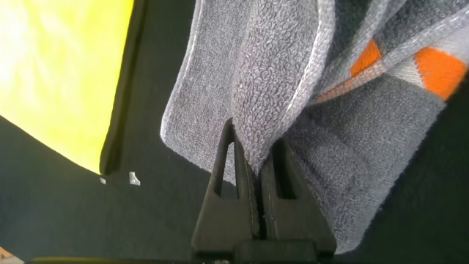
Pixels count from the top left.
Whats the length of the orange strip at <442, 69>

It's about 2.5 centimeters long.

I want to know how far the orange strip at <442, 69> is from the camera.

The orange strip at <442, 69> sits about 11.5 centimeters away.

Tell me how far into the scene the towel at <333, 74> sits, measured from the camera.

It's about 12.5 centimeters away.

